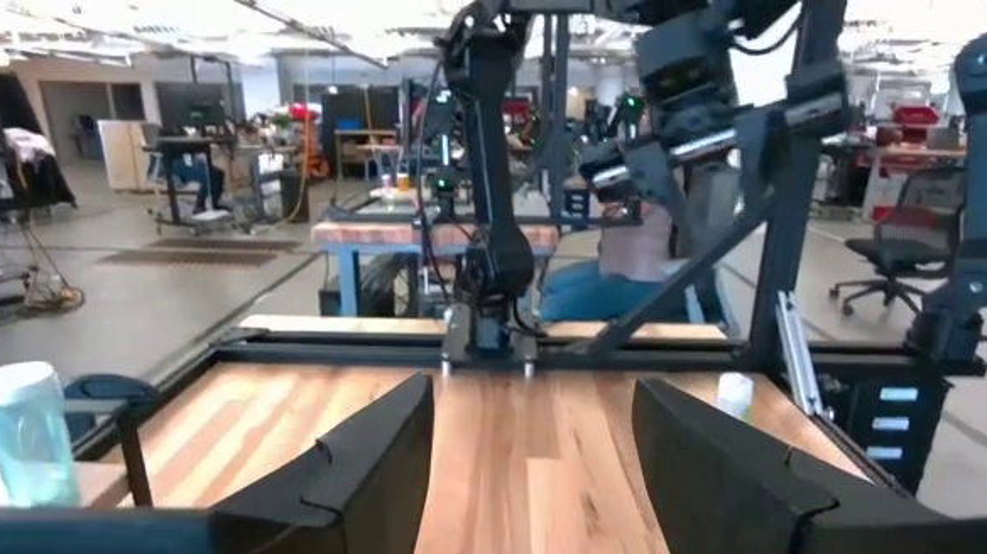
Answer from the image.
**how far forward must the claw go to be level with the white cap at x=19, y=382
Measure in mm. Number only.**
96

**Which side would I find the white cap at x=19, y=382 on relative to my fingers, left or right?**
left

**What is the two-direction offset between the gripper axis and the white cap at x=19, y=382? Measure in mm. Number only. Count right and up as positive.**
-200, -46

